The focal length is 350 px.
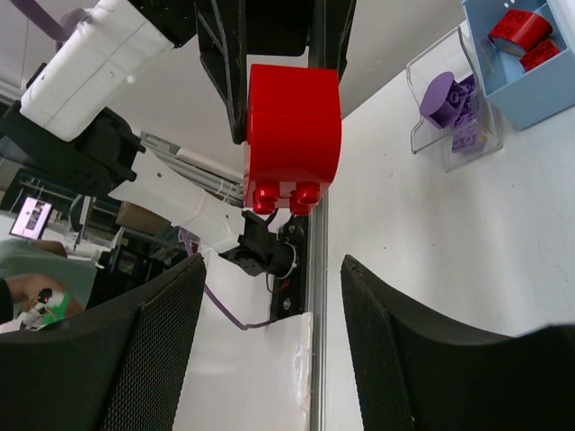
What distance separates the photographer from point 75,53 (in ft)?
0.962

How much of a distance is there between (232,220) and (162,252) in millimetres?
2806

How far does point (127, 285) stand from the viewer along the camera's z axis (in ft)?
6.792

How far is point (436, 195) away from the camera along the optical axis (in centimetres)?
45.0

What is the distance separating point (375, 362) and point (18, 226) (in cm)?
335.8

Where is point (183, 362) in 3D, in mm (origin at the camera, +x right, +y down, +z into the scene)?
(-36, 48, 119)

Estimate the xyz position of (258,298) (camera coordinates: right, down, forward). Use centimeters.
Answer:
(-6.1, 16.0, 72.6)

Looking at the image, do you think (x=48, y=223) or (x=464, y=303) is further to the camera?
(x=48, y=223)

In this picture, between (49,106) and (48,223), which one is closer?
(49,106)

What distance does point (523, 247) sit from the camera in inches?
13.38

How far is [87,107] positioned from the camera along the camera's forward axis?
13.13 inches

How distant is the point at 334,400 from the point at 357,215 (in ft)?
0.894

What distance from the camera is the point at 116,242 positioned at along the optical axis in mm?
2806

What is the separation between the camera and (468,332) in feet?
0.229

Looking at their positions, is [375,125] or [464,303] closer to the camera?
[464,303]

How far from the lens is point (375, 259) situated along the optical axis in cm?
49.8

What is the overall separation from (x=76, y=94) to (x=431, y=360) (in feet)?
1.222
